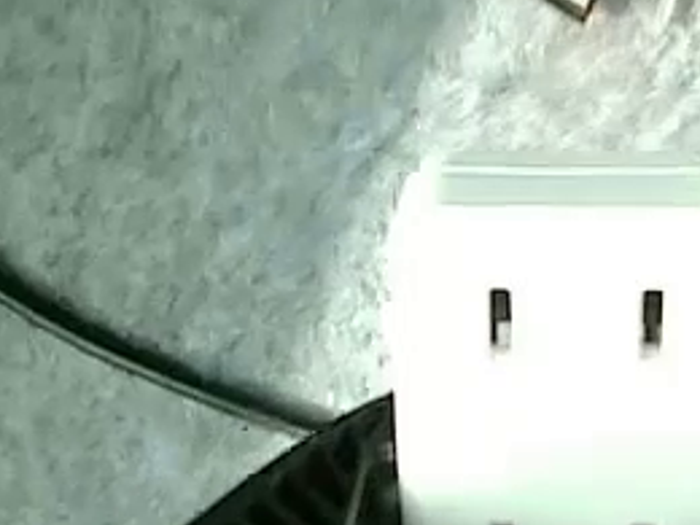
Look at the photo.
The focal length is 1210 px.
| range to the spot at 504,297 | 10.9 cm |
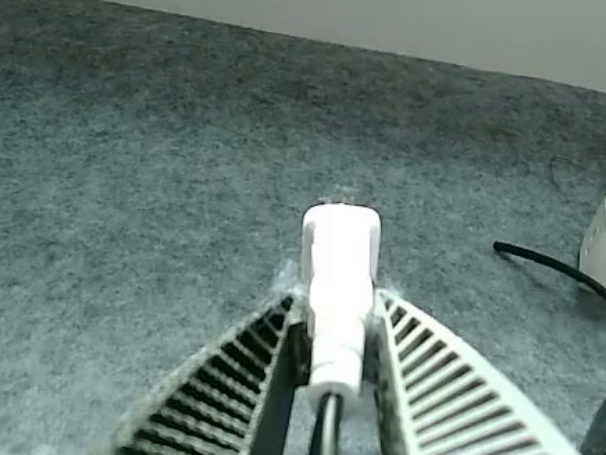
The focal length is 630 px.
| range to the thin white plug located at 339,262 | 12.8 cm |
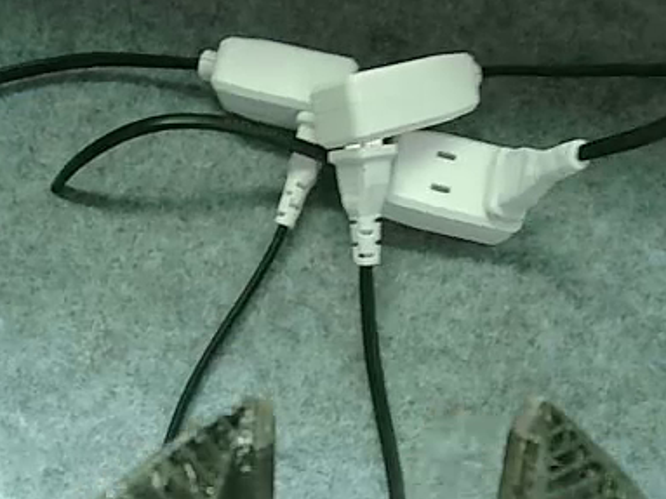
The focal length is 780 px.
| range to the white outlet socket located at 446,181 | 26.4 cm |
